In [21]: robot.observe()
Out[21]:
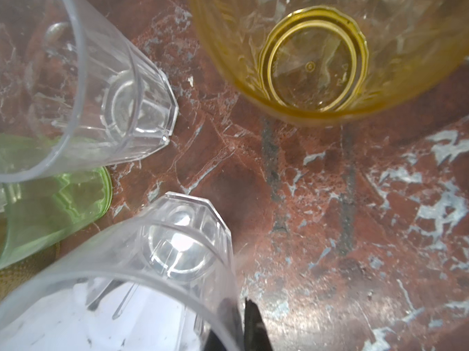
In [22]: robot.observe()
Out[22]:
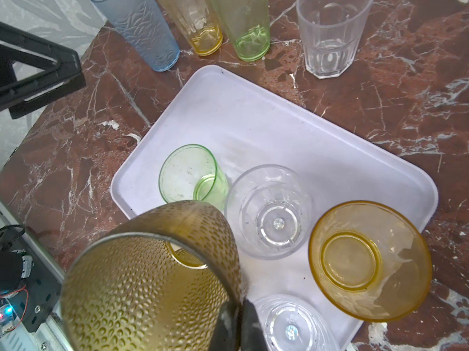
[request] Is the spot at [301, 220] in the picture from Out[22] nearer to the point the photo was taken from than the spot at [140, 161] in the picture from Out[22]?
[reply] Yes.
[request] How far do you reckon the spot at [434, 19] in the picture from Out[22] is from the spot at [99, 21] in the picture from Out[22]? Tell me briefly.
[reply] It's about 0.738 m.
